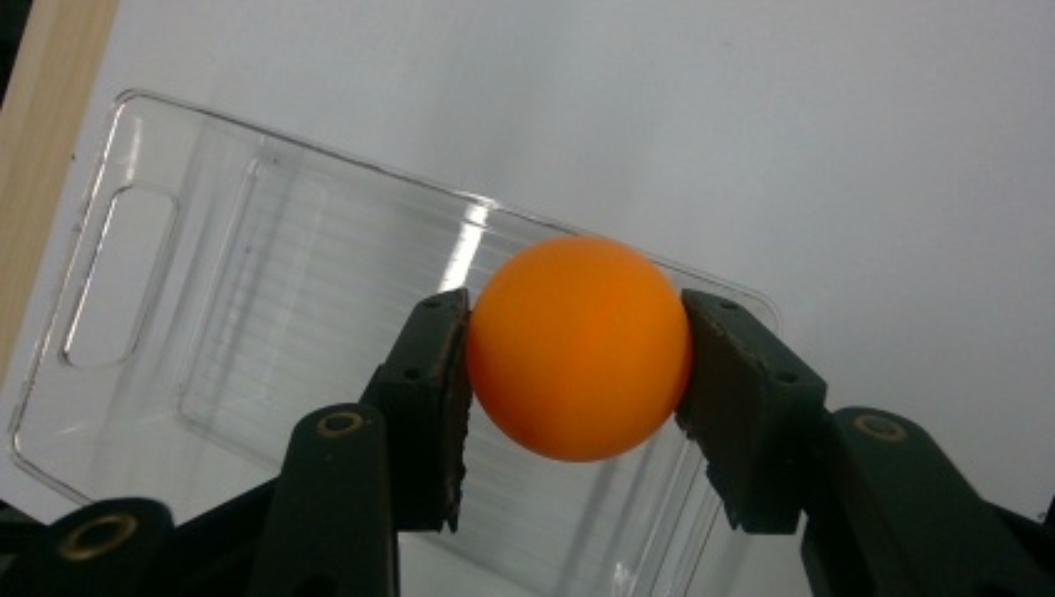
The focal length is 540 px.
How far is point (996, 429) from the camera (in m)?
0.209
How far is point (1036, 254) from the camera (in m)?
0.207
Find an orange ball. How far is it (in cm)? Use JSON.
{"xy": [580, 344], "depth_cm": 7.5}
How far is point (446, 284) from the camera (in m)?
0.259
